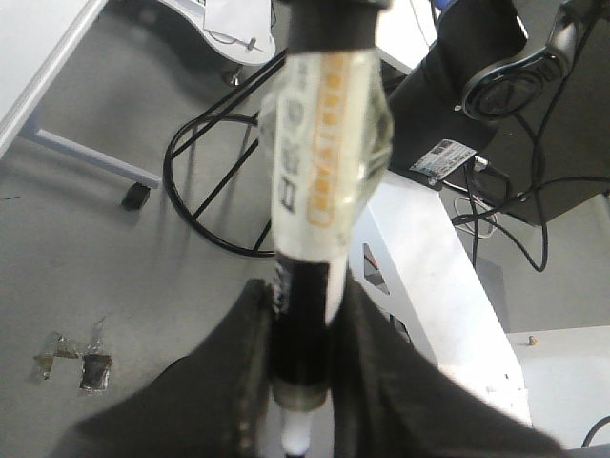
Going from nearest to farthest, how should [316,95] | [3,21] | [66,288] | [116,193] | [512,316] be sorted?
[316,95]
[3,21]
[66,288]
[116,193]
[512,316]

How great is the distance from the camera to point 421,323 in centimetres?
45.5

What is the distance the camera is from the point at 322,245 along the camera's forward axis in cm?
9.1

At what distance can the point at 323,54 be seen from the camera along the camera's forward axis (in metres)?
0.078

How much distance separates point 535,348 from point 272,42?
1.186m

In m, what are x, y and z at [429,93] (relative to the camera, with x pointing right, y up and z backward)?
(0.103, 0.096, -0.391)

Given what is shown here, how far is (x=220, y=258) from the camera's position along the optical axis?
3.802 ft

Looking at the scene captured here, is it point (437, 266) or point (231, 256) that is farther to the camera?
point (231, 256)

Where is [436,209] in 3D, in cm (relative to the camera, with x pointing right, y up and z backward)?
(12.9, -0.2, -46.5)

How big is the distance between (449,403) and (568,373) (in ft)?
1.800

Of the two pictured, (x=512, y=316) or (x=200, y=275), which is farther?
(x=512, y=316)

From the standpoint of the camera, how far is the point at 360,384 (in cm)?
8.1

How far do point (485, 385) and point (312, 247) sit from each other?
0.462 metres

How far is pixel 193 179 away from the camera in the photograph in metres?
1.243

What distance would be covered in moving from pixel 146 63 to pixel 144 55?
2.9 cm

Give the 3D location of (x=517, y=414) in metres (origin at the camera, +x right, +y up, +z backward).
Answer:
(0.222, -0.217, -0.495)

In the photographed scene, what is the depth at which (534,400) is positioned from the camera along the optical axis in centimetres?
51.1

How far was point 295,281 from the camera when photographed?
0.097 metres

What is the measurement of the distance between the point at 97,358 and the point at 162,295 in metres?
0.181

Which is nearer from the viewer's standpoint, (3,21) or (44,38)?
(3,21)

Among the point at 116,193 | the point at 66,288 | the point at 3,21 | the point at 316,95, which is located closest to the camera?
the point at 316,95

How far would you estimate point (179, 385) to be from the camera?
71 mm

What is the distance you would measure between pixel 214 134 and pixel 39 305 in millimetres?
657
